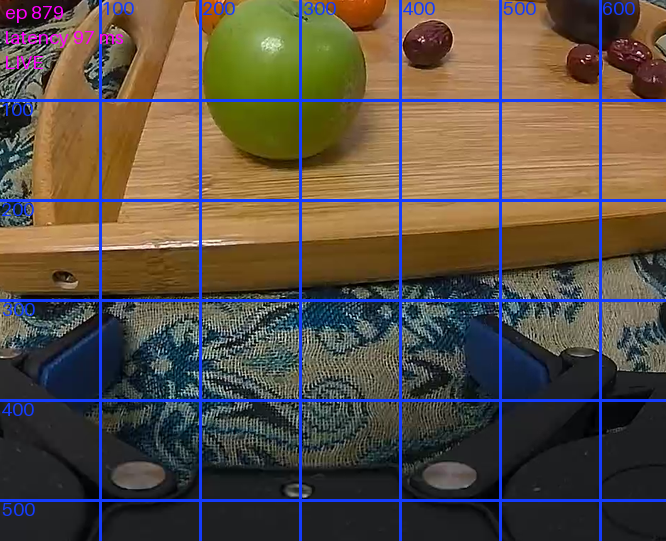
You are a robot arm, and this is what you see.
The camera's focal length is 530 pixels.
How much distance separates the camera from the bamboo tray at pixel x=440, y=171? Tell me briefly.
About 20.0 cm from the camera.

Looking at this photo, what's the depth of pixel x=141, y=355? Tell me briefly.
15.3 cm or so.

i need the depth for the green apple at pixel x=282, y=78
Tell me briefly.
16.4 cm.

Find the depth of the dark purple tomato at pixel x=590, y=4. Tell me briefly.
Depth: 27.1 cm.

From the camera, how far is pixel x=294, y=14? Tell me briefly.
17.0 cm.

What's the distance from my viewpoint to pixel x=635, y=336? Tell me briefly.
The camera is 16.2 cm from pixel x=635, y=336.

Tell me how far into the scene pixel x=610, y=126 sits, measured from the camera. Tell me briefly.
Roughly 23.0 cm from the viewpoint.

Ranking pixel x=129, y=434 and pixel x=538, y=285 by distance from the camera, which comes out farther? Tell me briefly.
Looks like pixel x=538, y=285.

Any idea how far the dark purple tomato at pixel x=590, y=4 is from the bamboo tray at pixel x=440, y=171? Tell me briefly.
roughly 18.5 cm

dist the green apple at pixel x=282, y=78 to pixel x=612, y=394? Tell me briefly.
Close to 13.4 cm.

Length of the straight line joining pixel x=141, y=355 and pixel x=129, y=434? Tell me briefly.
Around 2.6 cm.

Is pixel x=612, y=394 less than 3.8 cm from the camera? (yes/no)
no

